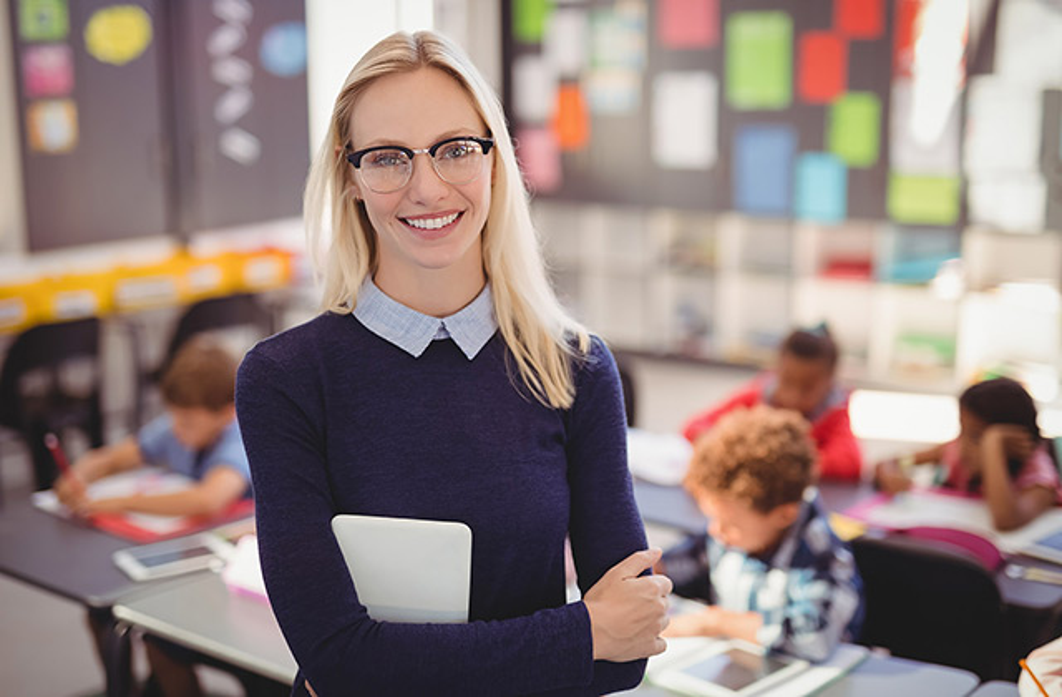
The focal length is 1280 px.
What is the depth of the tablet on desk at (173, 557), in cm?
291.0
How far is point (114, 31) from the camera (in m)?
5.934
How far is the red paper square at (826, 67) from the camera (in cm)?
650.8
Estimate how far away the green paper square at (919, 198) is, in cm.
631.2
